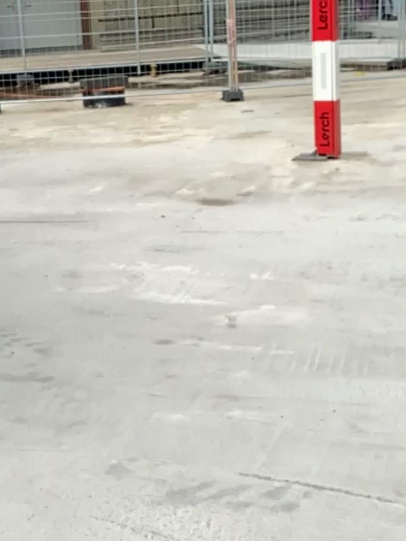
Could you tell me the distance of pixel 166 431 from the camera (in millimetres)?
3440

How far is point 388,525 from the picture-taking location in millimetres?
2797

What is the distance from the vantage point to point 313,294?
4946mm

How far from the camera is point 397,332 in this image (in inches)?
172

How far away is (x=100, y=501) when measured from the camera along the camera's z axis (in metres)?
2.96

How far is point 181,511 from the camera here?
2.90 metres

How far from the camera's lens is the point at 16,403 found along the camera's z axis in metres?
3.71

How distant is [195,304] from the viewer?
4845 millimetres
